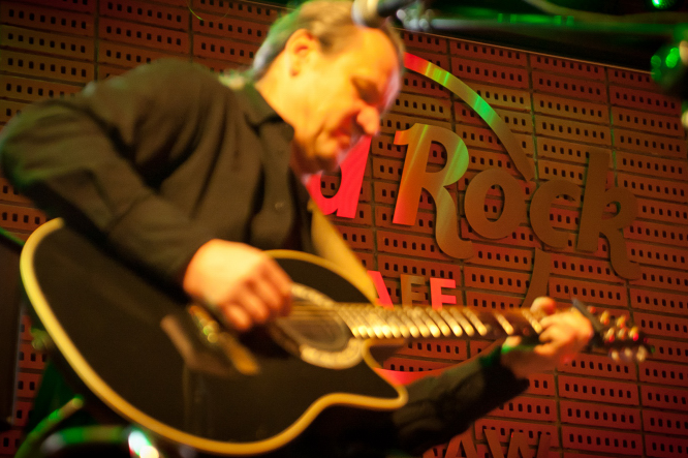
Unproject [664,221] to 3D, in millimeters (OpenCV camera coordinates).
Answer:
(1708, -39, 4912)

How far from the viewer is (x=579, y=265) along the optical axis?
4681 millimetres

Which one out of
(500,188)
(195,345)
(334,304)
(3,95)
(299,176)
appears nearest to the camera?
(195,345)

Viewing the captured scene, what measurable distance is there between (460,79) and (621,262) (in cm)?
125

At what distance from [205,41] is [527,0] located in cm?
271

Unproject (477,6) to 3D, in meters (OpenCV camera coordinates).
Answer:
(0.69, -1.15, 4.75)

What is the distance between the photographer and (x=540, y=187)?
15.4ft

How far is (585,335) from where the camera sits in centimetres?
241

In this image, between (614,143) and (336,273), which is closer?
(336,273)

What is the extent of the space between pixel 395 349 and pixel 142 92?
2.77 feet

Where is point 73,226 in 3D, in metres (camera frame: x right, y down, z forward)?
(-0.55, 0.00, 1.88)

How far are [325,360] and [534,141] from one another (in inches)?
125

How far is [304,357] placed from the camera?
188 centimetres

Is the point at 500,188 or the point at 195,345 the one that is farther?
the point at 500,188

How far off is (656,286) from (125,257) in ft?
11.8

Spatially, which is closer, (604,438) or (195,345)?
(195,345)

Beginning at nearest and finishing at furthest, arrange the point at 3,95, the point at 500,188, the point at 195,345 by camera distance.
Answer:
1. the point at 195,345
2. the point at 3,95
3. the point at 500,188

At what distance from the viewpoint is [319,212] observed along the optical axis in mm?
2567

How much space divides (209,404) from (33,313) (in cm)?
36

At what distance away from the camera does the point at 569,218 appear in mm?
4752

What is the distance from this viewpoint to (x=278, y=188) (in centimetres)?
222

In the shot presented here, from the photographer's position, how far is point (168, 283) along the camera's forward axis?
1822 millimetres

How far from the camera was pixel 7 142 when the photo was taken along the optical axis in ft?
6.20
